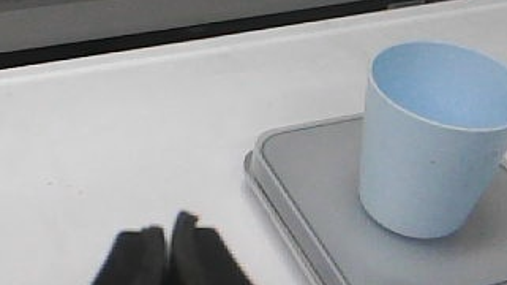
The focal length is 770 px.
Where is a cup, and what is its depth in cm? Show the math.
Location: (446, 108)
Edge pixels: (427, 237), (455, 46)
Span in pixels = √((455 − 427)² + (237 − 46)²) = 193 px
Physical span ≈ 10.1 cm
Distance from the camera = focal length × physical span ÷ span in pixels = 770 × 10.1 ÷ 193 = 40.3 cm
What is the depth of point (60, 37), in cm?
60.0
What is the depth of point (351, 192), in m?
0.437
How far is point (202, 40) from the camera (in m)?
0.631
